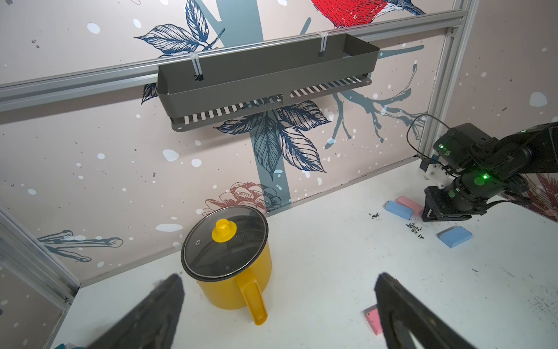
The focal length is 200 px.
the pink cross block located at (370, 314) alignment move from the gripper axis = 7 inches right and 11 inches down
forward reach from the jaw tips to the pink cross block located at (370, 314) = 6 inches
